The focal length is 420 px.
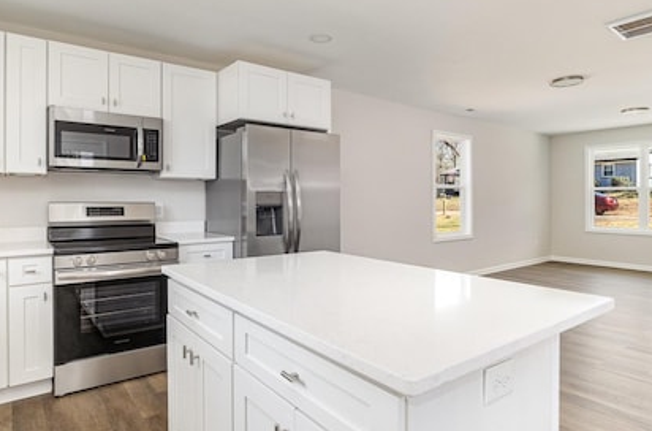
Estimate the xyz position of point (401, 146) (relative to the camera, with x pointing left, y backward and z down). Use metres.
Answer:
(-0.98, -5.53, -0.92)

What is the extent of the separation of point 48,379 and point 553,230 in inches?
328

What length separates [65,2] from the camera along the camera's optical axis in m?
2.52

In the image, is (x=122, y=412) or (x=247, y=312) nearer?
(x=247, y=312)

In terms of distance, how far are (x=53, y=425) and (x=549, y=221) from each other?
27.5 ft

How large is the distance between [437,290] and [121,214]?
257cm

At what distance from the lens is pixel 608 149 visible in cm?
756

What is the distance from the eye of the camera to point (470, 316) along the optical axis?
4.10 feet

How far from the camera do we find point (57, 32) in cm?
301

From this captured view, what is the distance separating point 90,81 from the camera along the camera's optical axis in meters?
2.90

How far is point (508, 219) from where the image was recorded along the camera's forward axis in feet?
24.0

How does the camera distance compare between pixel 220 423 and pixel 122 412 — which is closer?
pixel 220 423

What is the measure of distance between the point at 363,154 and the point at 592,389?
3.14 metres

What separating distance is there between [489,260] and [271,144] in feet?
16.5

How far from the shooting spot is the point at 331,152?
3683 millimetres

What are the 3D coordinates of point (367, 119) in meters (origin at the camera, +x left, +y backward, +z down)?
(-0.51, -5.10, -1.18)

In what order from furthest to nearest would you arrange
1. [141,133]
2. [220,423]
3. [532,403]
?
[141,133] > [220,423] > [532,403]

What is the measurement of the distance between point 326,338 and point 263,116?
8.70ft

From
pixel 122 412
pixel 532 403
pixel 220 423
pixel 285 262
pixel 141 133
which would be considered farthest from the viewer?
pixel 141 133

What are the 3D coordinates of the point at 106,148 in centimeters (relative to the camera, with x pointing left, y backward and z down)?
(156, -293, -48)

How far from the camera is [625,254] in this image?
24.4 ft

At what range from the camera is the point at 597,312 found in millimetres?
1351

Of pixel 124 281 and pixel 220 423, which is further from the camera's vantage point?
pixel 124 281
